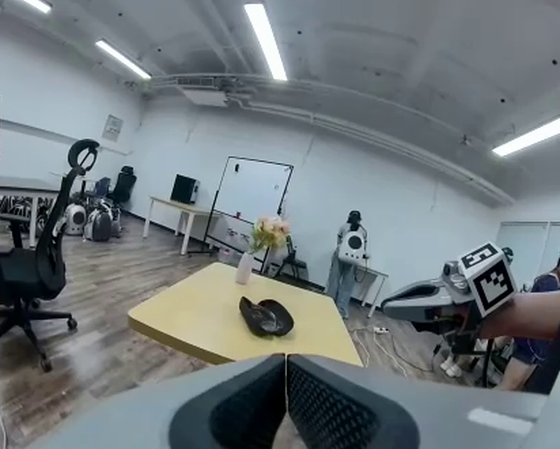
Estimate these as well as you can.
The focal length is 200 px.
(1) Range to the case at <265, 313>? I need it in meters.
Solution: Roughly 0.55 m
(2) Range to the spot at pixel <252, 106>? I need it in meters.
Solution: Roughly 3.63 m
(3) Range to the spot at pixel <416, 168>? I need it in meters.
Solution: Roughly 3.49 m
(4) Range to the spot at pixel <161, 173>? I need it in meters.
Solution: Roughly 4.51 m
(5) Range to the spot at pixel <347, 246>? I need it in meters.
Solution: Roughly 2.55 m
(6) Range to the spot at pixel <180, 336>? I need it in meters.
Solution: Roughly 0.39 m
